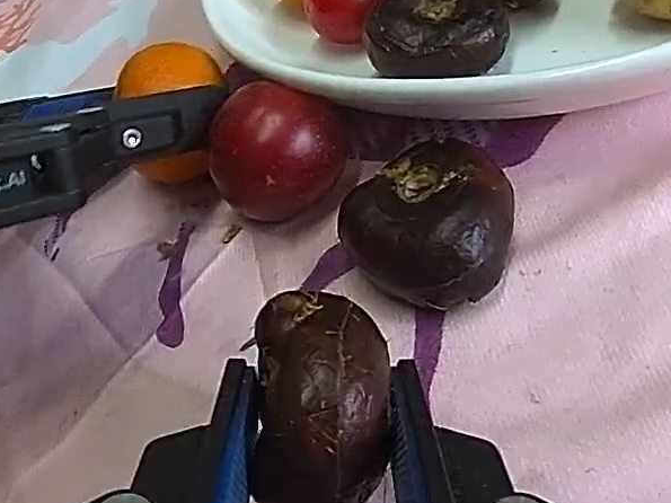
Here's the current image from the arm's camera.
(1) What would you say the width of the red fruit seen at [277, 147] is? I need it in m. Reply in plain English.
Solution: The red fruit seen at [277, 147] has a width of 0.038 meters.
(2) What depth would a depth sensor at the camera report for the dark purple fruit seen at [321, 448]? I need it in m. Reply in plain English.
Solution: The distance from the camera to the dark purple fruit seen at [321, 448] comes out to 0.102 meters.
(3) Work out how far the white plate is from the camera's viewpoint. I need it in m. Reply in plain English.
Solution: Judging by eye, the white plate is 0.200 meters from the camera.
